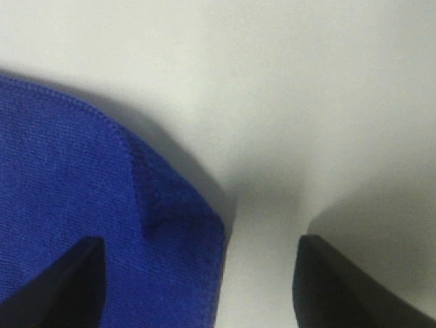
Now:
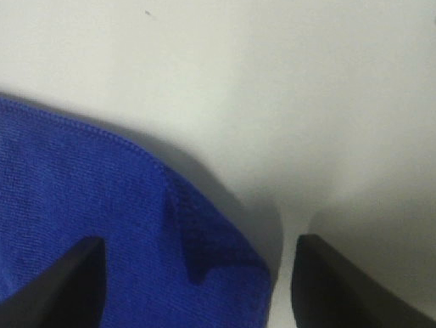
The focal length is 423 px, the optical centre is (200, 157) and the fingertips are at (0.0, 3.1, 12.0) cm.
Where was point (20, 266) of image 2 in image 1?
out of view
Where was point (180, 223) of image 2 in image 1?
[134, 180]
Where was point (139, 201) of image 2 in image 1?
[95, 163]
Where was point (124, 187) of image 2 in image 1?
[79, 150]
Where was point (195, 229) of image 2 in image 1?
[150, 185]
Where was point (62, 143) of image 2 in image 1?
[13, 106]
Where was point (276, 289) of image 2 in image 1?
[231, 243]
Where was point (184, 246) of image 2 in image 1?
[140, 204]
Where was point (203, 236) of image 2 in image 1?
[157, 192]
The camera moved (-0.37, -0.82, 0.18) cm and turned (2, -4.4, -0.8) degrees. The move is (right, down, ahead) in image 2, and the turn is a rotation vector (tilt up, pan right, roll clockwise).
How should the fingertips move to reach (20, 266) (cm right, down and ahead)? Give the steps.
Match in image 1: out of view, so can't triangulate
Depth ≈ 17.4 cm
Right of the camera = (x - centre x) * depth / focal length = (20 - 200) * 17.4 / 423 = -7.4 cm
Down from the camera = (y - centre y) * depth / focal length = (266 - 157) * 17.4 / 423 = 4.5 cm
Offset = (right, down, depth) - fingertips = (-7.4, 4.5, 17.4) - (0.0, 3.1, 12.0) = (-7.4, 1.4, 5.4) cm
Between the fingers? no
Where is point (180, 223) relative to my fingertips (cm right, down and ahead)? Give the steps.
Match in image 1: (134, 180)
Lens distortion: small
Without the rotation = (134, 180) rotated by (-2, 4.4, 0.8) degrees = (166, 194)
Disparity in y = 194 - 223 = -29 px
Pixels from centre = 194 - 157 = 37 px
Depth = (focal length * move down - pixels from centre * move ahead) / disparity = (423 * (-0.82) - 37 * 0.18) / (-29) = (-346.86 - 6.66) / (-29) = -353.52 / (-29) = 12.2 cm
Right of the camera = (x - centre x) * depth / focal length = (180 - 200) * 12.2 / 423 = -0.6 cm
Down from the camera = (y - centre y) * depth / focal length = (223 - 157) * 12.2 / 423 = 1.9 cm
Offset = (right, down, depth) - fingertips = (-0.6, 1.9, 12.2) - (0.0, 3.1, 12.0) = (-0.6, -1.2, 0.2) cm
Between the fingers? maybe
